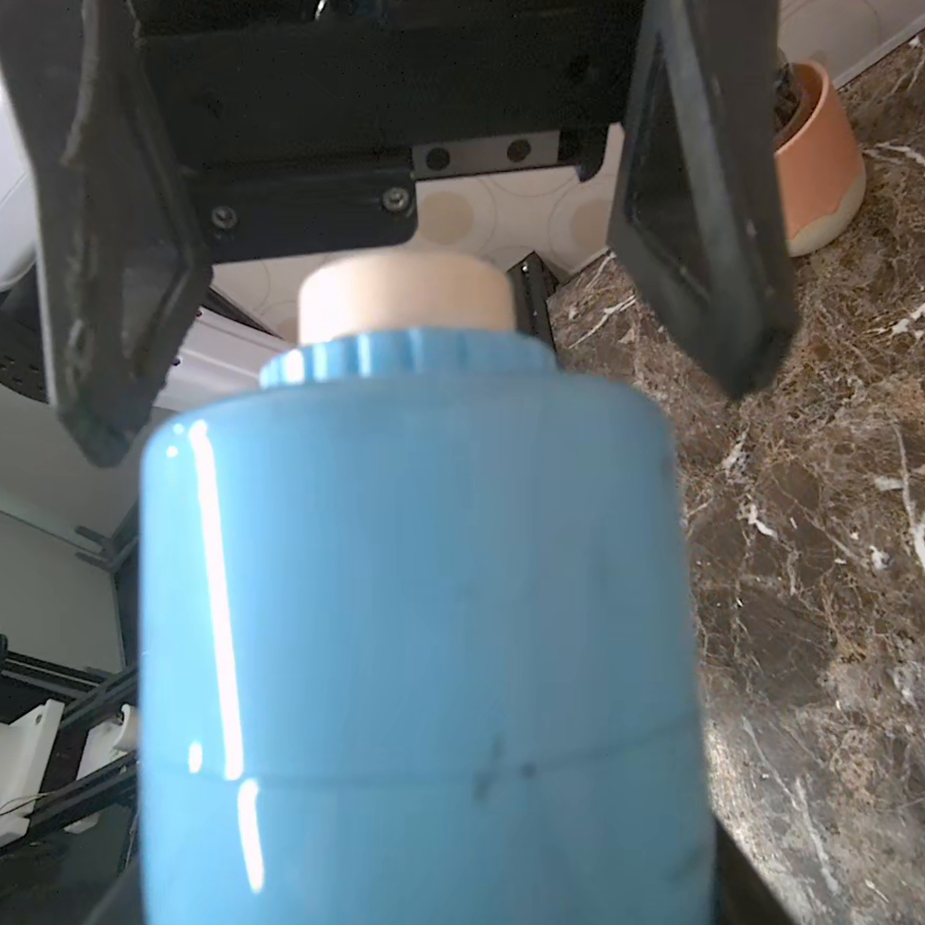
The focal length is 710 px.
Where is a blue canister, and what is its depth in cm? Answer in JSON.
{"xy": [429, 827], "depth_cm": 5.7}
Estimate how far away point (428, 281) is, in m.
0.076
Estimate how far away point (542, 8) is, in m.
0.136
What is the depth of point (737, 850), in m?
0.087
